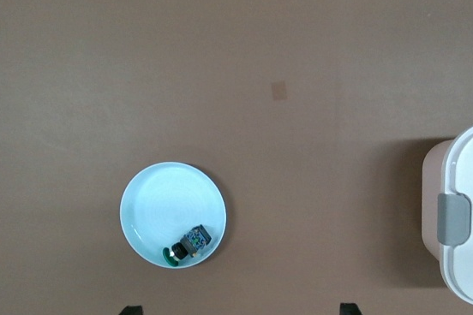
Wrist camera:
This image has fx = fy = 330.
1. If this photo were flipped horizontally, which side would the blue dish near x=155, y=207 be on, right or left?
right
2. Sharing only one half of the picture, right or left, which half would mostly show the blue dish near x=155, y=207?
left
